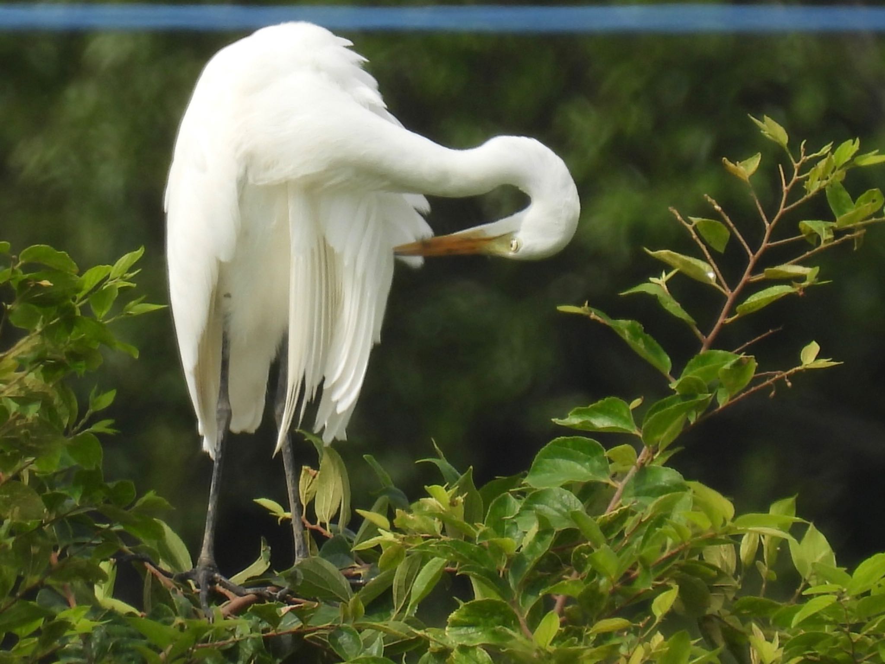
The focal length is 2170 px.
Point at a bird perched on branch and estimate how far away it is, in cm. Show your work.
Location: (316, 231)
Endpoints: (196, 576), (382, 103)
Size in pixels = √((382 − 196)² + (576 − 103)²) = 508 px
Real size ≈ 56.0 cm
Depth = focal length × real size / size in pixels = 2170 × 56.0 / 508 = 239.2 cm
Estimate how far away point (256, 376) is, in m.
2.566
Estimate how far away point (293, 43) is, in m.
2.393
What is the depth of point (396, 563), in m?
1.768
